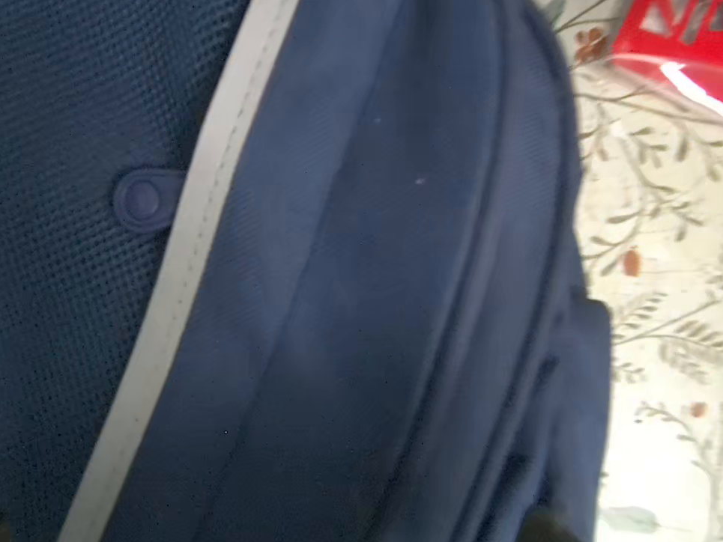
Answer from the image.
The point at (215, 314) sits 10.5 cm from the camera.
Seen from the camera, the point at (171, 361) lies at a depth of 10.5 cm.
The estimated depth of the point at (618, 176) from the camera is 24.7 cm.
